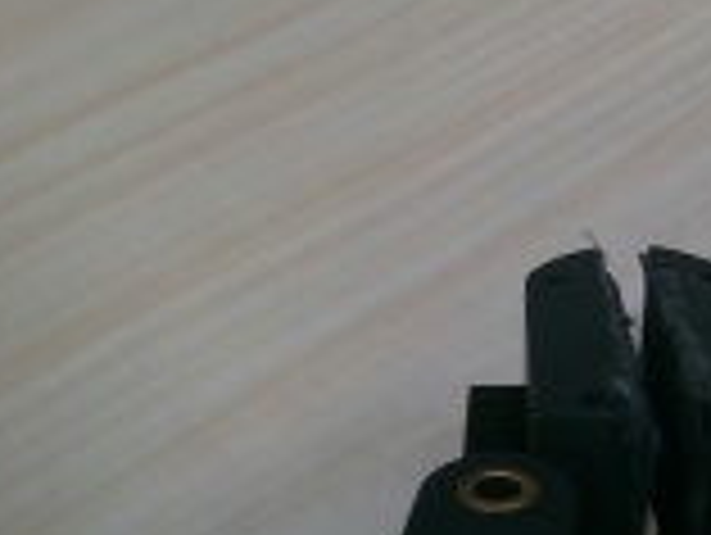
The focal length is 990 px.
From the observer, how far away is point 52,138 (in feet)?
0.732

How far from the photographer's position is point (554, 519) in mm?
68

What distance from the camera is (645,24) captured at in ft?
0.682

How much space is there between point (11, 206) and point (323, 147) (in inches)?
2.52

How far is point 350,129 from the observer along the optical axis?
0.683 feet

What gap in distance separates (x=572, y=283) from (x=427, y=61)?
12.7 centimetres

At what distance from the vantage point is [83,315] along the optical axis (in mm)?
197

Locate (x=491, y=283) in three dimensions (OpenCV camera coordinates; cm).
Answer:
(2.6, 0.3, 18.2)

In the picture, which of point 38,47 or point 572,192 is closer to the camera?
point 572,192

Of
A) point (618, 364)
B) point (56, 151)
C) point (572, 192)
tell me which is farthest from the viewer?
point (56, 151)

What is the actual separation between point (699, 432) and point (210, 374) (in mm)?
122

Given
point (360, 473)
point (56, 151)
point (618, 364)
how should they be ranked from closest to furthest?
point (618, 364), point (360, 473), point (56, 151)

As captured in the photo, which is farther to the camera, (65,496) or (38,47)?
(38,47)

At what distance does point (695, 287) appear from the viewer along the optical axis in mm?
90

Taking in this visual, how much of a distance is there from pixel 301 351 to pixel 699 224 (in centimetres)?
7.8

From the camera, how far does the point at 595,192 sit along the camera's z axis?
18.8cm

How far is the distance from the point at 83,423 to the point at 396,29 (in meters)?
0.105

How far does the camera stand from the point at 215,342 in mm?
188

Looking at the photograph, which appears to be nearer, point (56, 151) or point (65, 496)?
point (65, 496)

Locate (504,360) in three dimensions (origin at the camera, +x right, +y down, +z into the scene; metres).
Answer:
(0.027, 0.017, 0.174)

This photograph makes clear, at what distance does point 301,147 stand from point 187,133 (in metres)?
0.025

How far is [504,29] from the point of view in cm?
21.5

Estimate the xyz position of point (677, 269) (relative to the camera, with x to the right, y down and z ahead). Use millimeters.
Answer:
(32, 0, 94)
